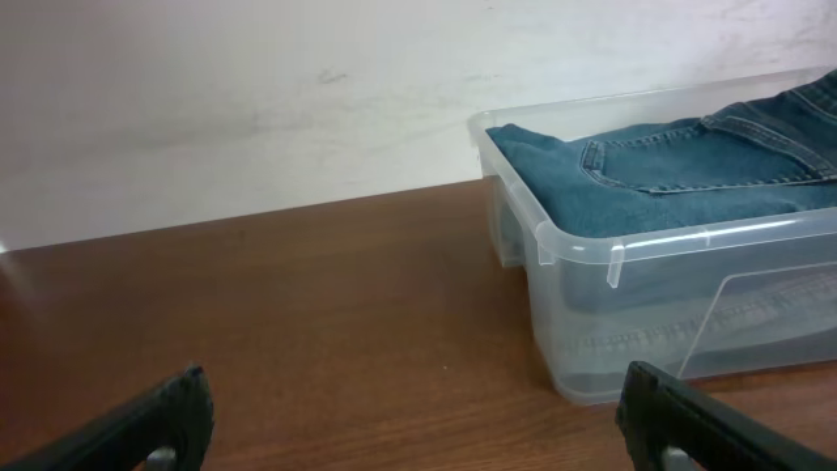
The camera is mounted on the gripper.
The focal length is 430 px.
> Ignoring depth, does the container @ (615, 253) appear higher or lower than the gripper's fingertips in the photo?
higher
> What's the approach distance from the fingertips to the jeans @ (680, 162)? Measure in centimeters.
approximately 27.5 centimeters
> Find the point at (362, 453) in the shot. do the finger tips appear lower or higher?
higher
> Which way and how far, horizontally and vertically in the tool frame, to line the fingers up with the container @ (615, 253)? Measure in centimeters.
9.6 centimeters to the right / 2.7 centimeters down
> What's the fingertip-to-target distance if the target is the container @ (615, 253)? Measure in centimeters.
approximately 15.0 centimeters
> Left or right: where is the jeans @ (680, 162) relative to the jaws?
right
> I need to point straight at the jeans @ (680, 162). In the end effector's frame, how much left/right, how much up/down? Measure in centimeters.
21.8 centimeters to the right / 2.8 centimeters down
